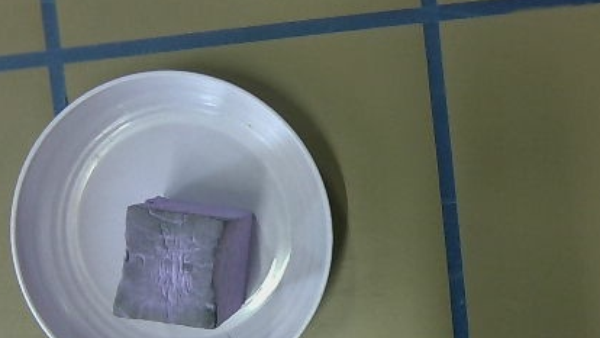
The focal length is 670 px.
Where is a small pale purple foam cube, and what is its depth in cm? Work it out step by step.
Position in the image: (184, 267)
Edges: (126, 255), (247, 271)
Apparent size = √((247 − 126)² + (271 − 255)²) = 122 px
Actual size ≈ 7.5 cm
Depth = focal length × actual size ÷ apparent size = 670 × 7.5 ÷ 122 = 41.2 cm
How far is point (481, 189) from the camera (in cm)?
45.6
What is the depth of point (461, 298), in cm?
45.2
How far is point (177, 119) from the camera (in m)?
0.456
